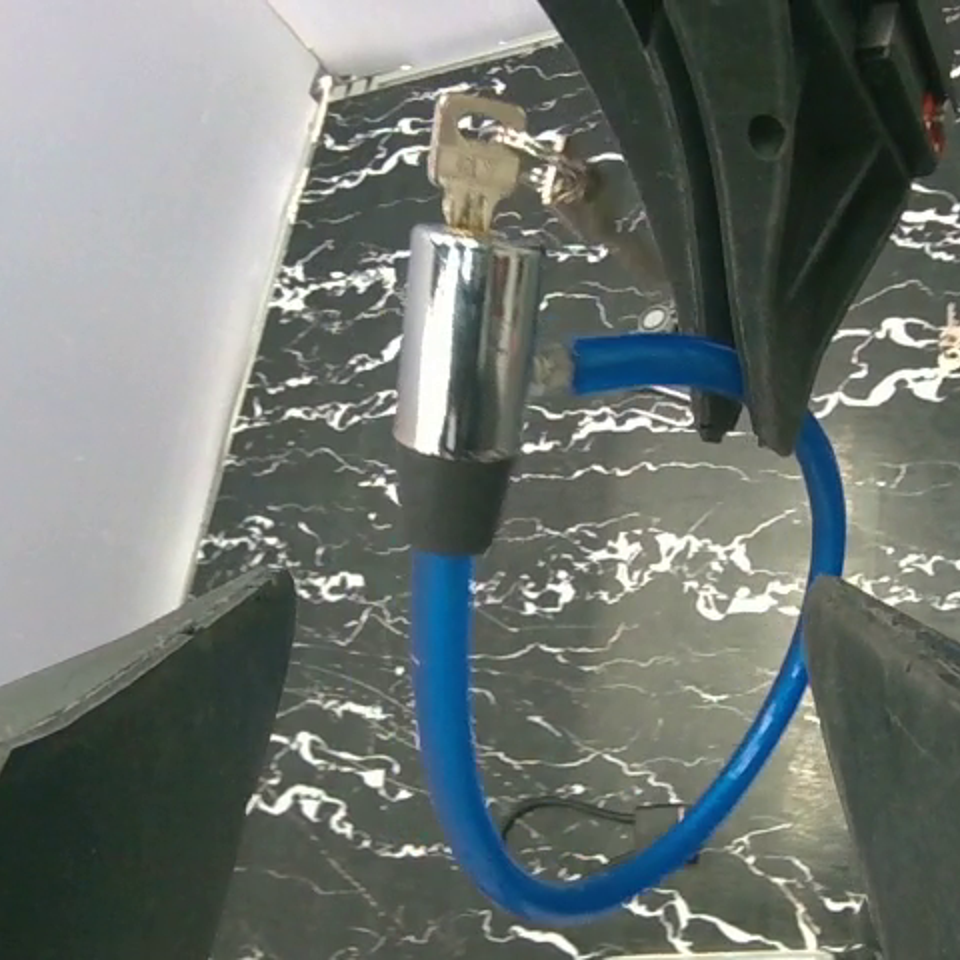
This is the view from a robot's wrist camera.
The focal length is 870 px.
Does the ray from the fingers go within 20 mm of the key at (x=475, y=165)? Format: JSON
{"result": false}
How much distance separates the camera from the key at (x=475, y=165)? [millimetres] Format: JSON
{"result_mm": 151}
